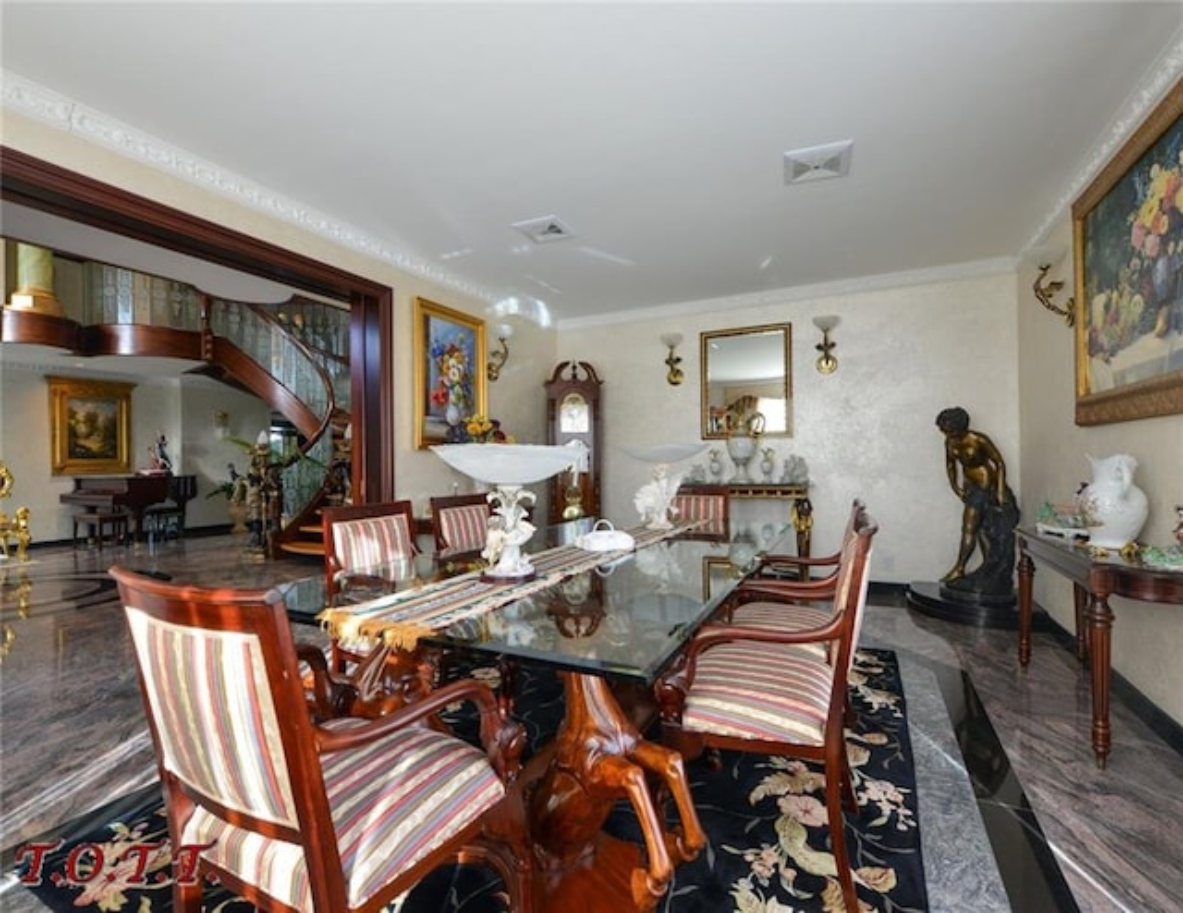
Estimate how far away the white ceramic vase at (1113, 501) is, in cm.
222.3
